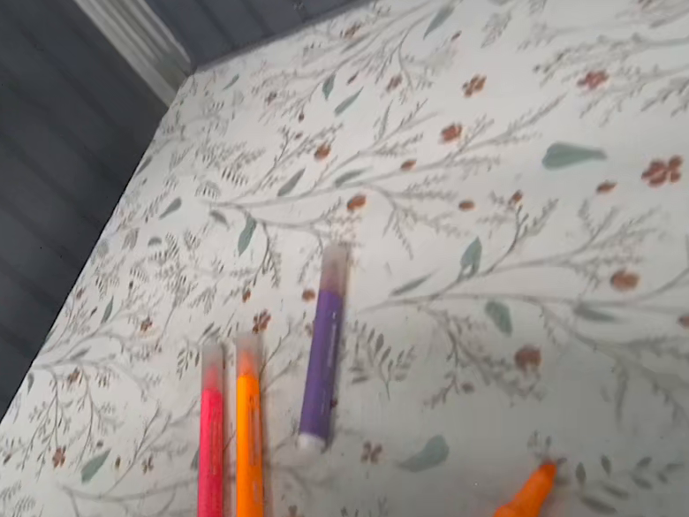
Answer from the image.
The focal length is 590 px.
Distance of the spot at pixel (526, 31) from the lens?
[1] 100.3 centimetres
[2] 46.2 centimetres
2
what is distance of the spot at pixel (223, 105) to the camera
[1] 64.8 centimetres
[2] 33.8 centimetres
1
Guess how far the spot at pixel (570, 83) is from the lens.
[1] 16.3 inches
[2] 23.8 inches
1
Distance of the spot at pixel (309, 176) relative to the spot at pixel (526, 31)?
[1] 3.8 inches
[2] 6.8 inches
2
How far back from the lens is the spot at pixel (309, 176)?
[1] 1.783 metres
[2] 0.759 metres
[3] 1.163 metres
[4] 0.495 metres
4
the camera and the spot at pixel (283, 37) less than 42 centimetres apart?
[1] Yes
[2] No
2
